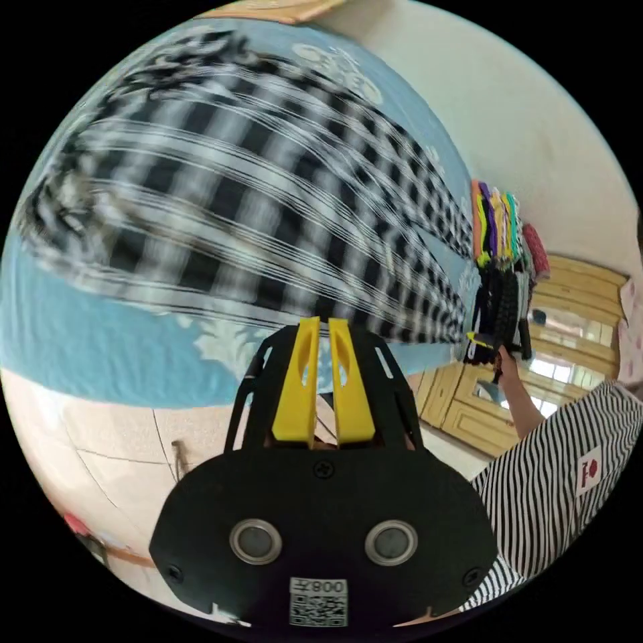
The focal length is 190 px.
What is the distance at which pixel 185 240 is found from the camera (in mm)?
92

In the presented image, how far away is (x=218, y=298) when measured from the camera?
0.12m

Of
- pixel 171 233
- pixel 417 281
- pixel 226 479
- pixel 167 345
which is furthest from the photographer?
pixel 417 281

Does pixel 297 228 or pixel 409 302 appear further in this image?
pixel 409 302

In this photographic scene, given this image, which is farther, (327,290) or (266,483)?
(327,290)

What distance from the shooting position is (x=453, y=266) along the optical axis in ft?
1.36

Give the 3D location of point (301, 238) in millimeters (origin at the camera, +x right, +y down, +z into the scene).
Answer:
(-20, -72, 143)

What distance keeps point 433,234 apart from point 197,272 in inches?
14.73

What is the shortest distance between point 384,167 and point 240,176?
17.3cm

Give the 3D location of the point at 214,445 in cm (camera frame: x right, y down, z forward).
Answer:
(-65.7, 70.2, 86.4)

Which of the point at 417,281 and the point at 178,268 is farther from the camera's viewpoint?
the point at 417,281

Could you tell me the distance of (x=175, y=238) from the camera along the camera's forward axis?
8.8cm

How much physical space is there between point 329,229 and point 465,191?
0.53 meters

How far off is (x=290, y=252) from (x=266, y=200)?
44 mm

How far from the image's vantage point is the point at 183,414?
699 millimetres

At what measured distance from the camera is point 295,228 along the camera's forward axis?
0.14 meters

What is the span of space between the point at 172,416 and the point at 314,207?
1.05 metres

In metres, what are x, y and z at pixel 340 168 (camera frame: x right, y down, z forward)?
(0.014, -0.148, 0.138)

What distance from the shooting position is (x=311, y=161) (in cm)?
11.9

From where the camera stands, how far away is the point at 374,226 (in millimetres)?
194

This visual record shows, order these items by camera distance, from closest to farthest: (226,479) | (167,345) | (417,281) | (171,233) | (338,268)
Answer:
1. (226,479)
2. (171,233)
3. (167,345)
4. (338,268)
5. (417,281)

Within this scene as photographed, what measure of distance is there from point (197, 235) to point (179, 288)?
0.04m

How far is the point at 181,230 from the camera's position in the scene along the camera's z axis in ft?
0.29
